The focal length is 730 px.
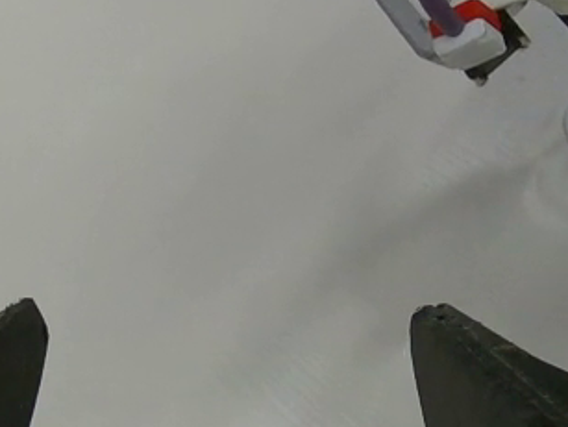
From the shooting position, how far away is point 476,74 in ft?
0.886

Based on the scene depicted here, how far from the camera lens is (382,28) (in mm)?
527

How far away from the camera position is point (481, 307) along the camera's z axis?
448 millimetres

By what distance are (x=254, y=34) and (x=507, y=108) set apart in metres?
0.187

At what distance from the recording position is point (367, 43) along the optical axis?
1.718 feet

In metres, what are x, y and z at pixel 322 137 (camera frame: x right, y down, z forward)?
(0.026, -0.052, 0.499)

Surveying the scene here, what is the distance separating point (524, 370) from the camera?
10.4 centimetres

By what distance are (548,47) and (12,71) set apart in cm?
39.0

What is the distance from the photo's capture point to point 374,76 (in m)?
0.513

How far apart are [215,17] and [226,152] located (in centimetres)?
11.3

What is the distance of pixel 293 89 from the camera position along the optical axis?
515 mm

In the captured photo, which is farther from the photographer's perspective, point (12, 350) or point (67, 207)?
point (67, 207)

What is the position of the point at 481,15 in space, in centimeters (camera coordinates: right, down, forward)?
(6.6, -6.6, 24.6)

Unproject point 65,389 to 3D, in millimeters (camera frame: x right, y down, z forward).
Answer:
(-138, 111, 449)

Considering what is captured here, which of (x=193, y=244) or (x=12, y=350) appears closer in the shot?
(x=12, y=350)

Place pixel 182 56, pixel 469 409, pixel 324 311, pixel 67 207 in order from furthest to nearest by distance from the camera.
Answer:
pixel 182 56 > pixel 67 207 > pixel 324 311 > pixel 469 409

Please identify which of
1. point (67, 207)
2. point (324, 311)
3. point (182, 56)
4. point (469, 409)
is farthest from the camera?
point (182, 56)

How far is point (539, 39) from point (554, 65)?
0.023m

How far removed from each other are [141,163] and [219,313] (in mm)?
122

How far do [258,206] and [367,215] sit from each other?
7.2 centimetres

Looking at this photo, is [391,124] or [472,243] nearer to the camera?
[472,243]

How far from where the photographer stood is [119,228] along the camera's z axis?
0.486 m

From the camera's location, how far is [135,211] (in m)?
0.490
